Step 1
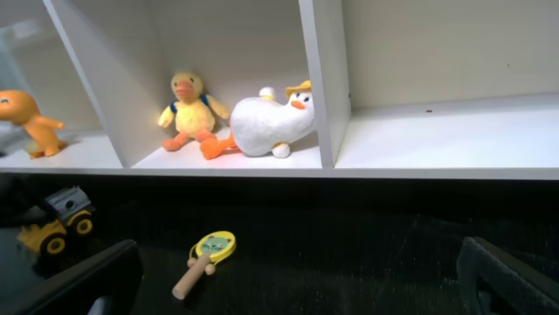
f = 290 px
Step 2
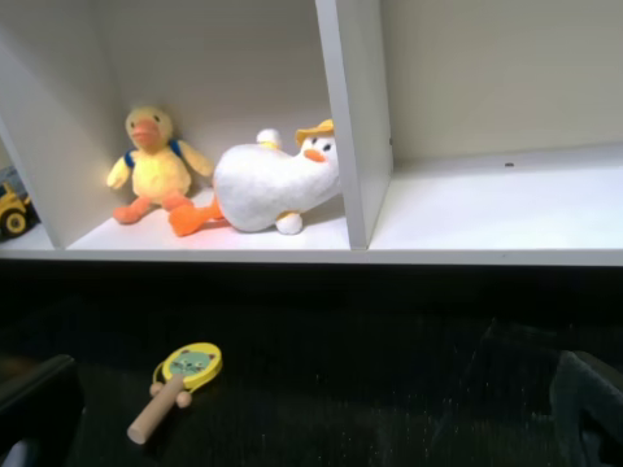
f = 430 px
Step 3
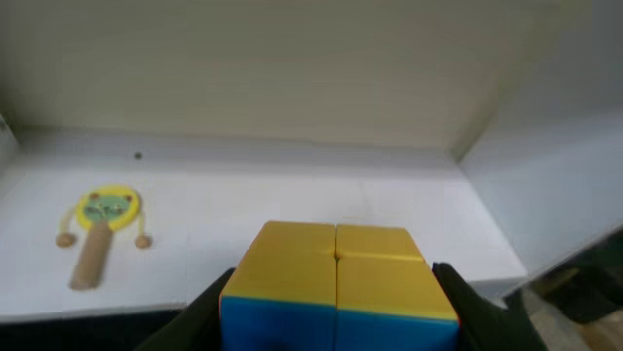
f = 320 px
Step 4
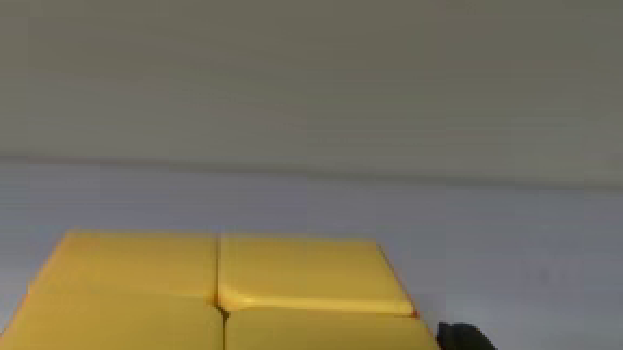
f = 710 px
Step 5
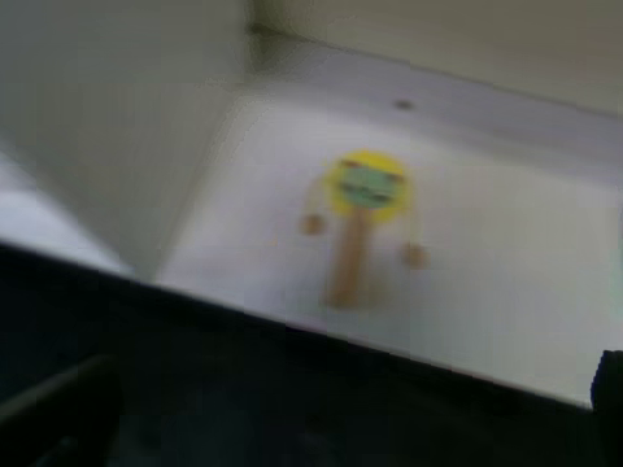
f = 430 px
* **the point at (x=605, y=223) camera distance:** 268 mm
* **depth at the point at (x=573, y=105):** 306 mm
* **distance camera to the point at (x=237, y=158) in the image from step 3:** 384 mm
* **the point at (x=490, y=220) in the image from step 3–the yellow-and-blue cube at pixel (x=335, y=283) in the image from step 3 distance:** 395 mm
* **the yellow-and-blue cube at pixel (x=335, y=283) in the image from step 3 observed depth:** 77 mm
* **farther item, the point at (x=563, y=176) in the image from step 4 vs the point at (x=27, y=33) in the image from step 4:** the point at (x=563, y=176) in the image from step 4
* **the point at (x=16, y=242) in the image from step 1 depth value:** 476 mm
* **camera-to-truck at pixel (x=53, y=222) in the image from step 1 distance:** 410 mm
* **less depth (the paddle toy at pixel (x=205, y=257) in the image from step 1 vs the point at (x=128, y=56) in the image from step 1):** the paddle toy at pixel (x=205, y=257) in the image from step 1
